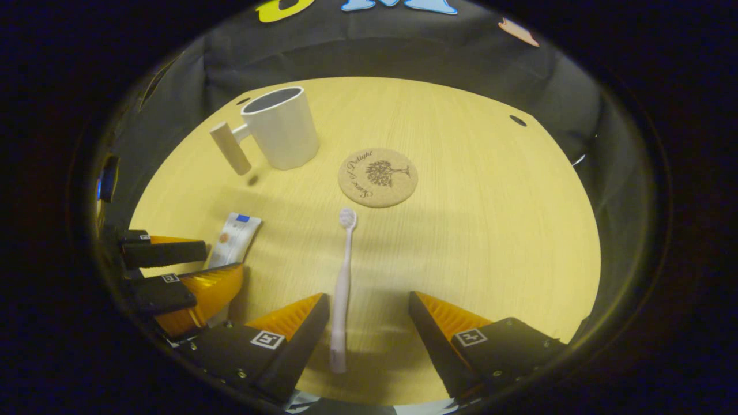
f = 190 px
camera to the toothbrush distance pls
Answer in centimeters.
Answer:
16.4 cm
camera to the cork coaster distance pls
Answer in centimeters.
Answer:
21.5 cm
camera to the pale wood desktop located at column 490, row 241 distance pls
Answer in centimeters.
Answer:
17.0 cm
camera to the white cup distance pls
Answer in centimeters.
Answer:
16.7 cm
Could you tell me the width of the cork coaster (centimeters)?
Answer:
9.3 cm
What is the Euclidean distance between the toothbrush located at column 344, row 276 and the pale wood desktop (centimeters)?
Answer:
15.6 cm
